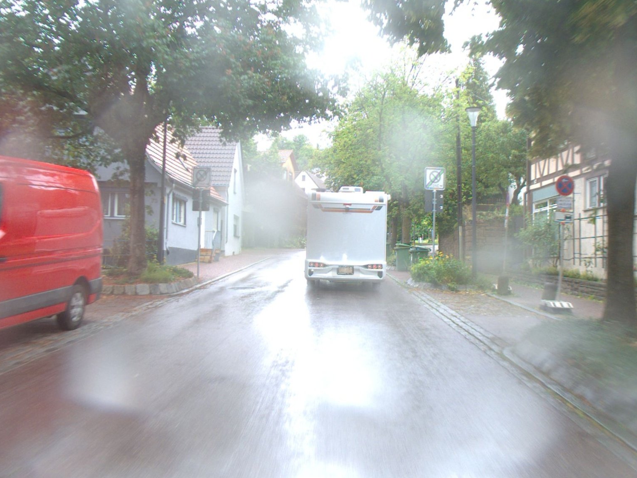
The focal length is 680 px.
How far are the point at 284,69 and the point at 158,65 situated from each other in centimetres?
262

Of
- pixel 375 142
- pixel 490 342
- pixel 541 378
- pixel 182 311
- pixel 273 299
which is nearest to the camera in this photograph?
pixel 541 378

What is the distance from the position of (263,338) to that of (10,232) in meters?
3.58

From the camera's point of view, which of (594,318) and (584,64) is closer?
(594,318)

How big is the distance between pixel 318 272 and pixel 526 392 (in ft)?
38.0

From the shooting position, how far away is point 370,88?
28.8 m

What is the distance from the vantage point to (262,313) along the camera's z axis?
41.9ft

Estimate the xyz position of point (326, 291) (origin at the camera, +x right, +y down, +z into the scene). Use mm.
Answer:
(231, 1338, 18095)

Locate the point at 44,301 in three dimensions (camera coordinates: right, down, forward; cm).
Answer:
(-381, 83, 964)

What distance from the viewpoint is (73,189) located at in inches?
416

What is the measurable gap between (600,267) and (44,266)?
14.3 metres

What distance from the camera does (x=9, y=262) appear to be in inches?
339

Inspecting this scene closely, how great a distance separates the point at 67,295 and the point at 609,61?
8490 millimetres

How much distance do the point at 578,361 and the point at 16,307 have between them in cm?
693

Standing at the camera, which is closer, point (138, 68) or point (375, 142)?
point (138, 68)

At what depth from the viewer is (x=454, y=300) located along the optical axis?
16376 millimetres

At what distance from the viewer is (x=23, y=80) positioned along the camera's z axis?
1710 cm

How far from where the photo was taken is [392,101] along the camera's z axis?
30.4m

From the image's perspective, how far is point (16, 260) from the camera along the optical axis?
8.82m

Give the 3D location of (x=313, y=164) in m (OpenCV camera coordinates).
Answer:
(-0.23, -3.20, 30.32)

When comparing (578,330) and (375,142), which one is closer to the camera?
(578,330)

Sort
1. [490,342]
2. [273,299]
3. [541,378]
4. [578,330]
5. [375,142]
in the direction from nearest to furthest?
1. [541,378]
2. [578,330]
3. [490,342]
4. [273,299]
5. [375,142]

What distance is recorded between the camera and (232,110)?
1646 centimetres
